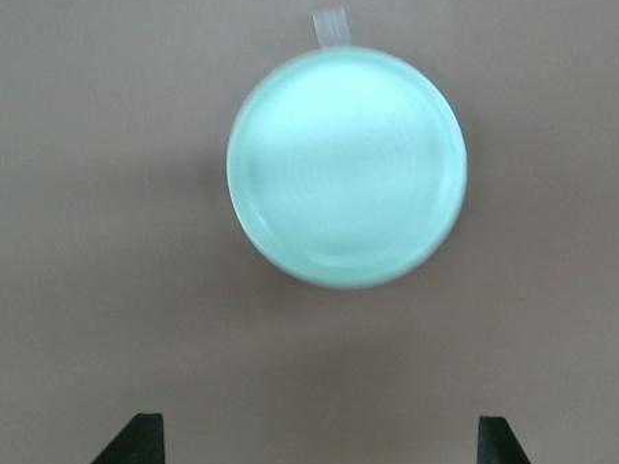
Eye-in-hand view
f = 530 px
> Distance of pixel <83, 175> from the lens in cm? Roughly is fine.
42 cm.
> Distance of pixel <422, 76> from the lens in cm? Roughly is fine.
39 cm.
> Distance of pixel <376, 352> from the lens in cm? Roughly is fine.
47 cm.
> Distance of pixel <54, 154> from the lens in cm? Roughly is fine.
41 cm.
